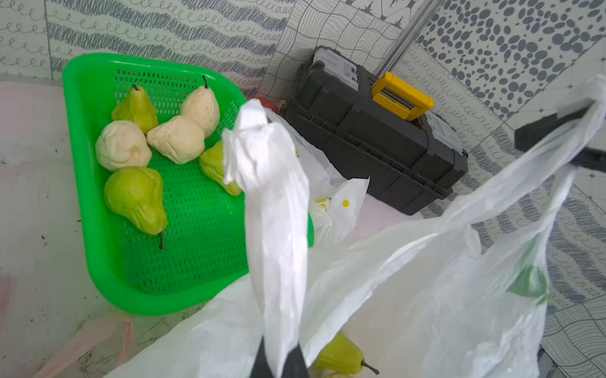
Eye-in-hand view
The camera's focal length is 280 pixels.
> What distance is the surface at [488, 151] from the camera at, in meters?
Approximately 0.714 m.
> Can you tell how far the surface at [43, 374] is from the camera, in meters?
Approximately 0.234 m.
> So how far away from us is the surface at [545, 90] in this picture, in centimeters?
Approximately 62.6 cm.
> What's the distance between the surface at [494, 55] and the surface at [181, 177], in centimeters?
Approximately 73.6 cm.
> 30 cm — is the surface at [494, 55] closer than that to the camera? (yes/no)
No.
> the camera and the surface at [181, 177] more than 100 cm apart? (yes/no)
No.
